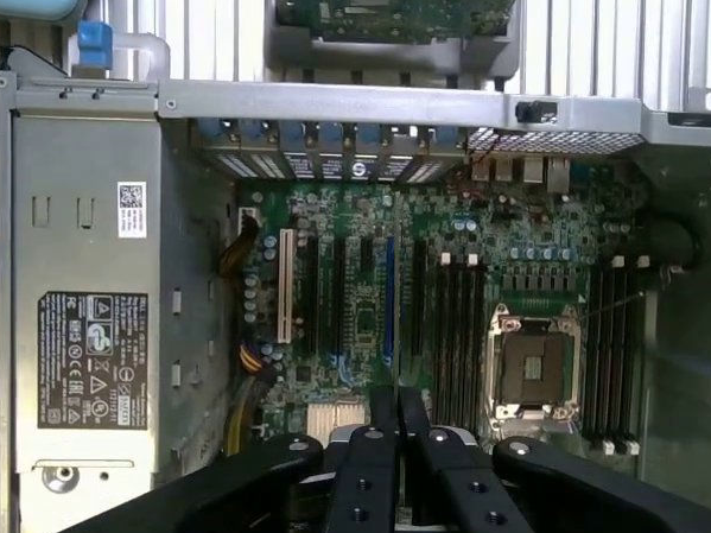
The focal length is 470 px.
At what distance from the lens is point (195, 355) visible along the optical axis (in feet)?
0.880

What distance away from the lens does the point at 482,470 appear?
90 mm

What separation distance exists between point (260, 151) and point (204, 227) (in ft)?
0.203

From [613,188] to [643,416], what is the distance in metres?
0.184

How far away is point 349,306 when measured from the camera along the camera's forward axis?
0.360 meters

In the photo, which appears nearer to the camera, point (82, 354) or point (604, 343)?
point (82, 354)

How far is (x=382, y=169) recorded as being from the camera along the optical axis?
30.4cm

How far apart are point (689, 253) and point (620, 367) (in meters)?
0.102

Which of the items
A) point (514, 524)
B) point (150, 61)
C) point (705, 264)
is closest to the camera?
point (514, 524)

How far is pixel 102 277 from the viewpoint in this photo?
0.212 m

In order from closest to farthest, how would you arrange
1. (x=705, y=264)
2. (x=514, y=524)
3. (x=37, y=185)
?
(x=514, y=524), (x=37, y=185), (x=705, y=264)

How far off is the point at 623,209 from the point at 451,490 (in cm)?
35.6

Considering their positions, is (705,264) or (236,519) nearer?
(236,519)

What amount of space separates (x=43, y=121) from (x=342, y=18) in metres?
0.210

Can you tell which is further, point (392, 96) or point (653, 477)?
point (653, 477)

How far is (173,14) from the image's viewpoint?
1.219 feet

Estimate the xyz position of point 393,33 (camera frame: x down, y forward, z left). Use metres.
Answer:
(-0.172, 0.345, -0.028)

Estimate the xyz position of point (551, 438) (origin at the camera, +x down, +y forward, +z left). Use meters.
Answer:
(0.136, 0.366, -0.155)

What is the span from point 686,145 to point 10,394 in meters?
0.349

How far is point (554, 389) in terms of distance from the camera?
14.47 inches

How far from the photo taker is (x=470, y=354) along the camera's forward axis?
364mm

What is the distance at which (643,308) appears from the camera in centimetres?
36.7

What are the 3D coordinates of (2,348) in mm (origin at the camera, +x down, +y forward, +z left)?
(37, 211, 161)
